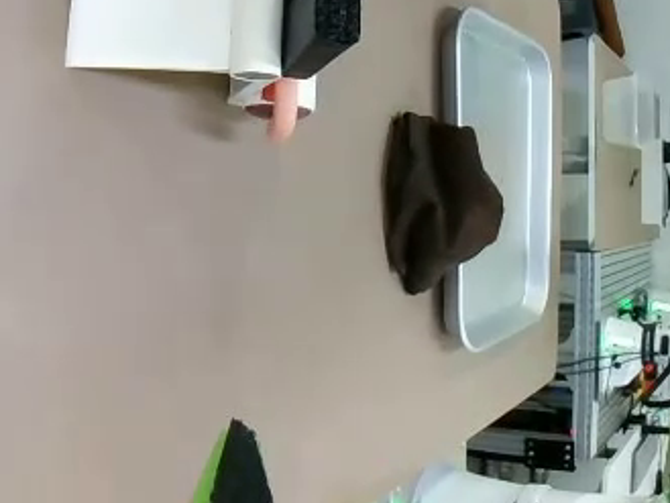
The surface at (609, 398) to the surface at (412, 424), how far? Round it. Answer: 67 inches
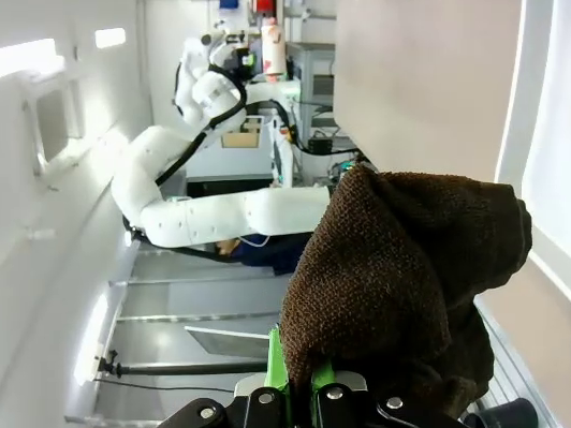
The surface at (46, 401) to the surface at (88, 14), how far? Round it. Answer: 126 inches
